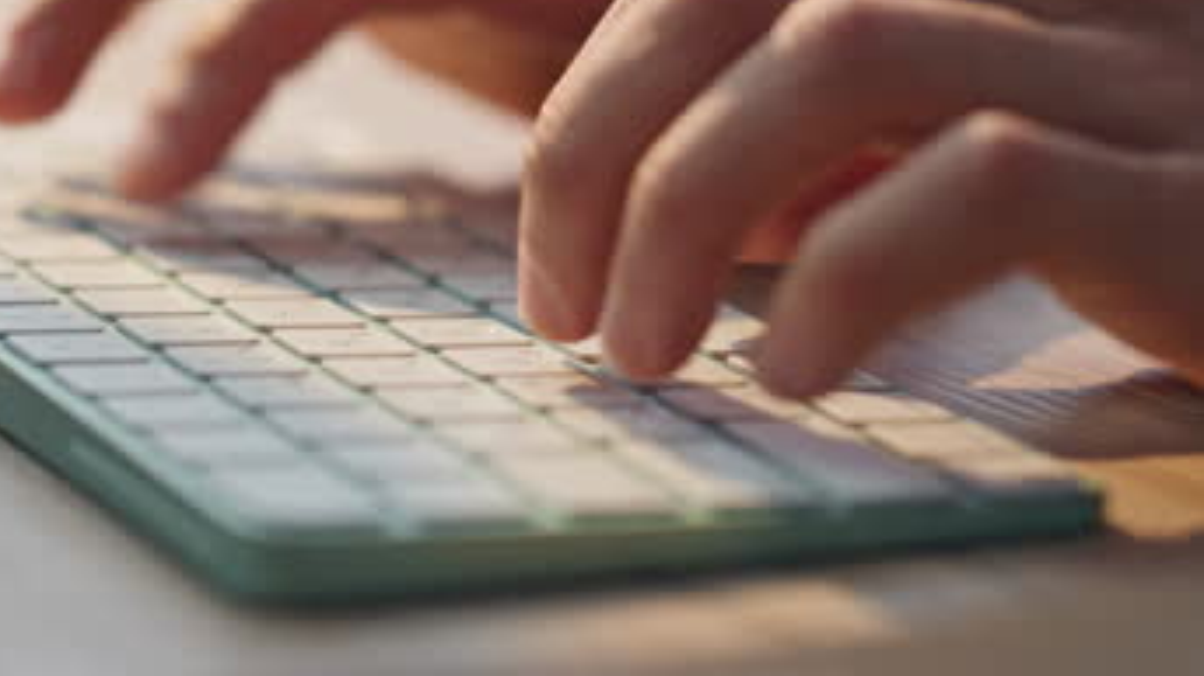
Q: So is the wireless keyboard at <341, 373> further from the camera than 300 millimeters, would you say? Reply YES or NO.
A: YES
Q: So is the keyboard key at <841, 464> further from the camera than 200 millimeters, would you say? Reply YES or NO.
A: YES
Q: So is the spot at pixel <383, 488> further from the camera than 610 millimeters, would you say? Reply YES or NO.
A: NO
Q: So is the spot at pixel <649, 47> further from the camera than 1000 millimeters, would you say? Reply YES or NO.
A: NO
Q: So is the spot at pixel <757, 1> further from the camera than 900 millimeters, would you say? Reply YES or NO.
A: NO
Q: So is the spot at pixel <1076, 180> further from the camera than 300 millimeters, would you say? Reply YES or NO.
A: YES
